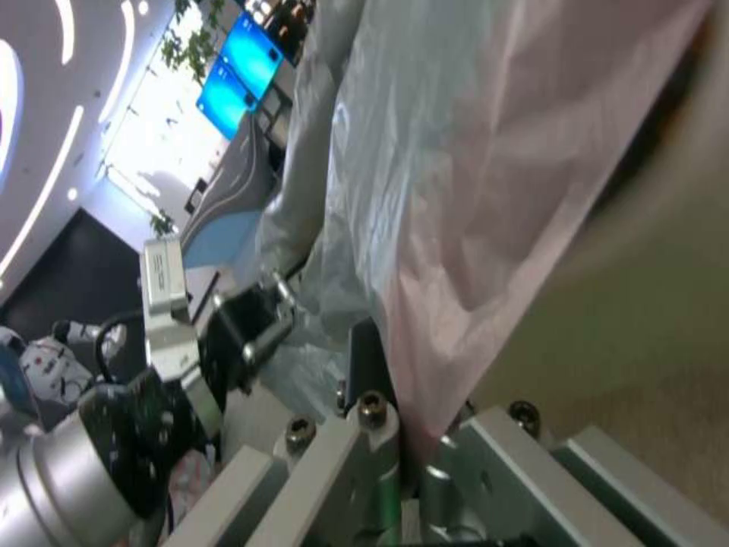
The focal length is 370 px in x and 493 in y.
**Question:** the depth at pixel 216,207 in meters? Round it.
**Answer:** 5.2 m

**Question:** the depth at pixel 60,349 in meters? Round it.
**Answer:** 2.3 m

**Question:** the depth at pixel 246,181 in meters? Round it.
**Answer:** 5.2 m

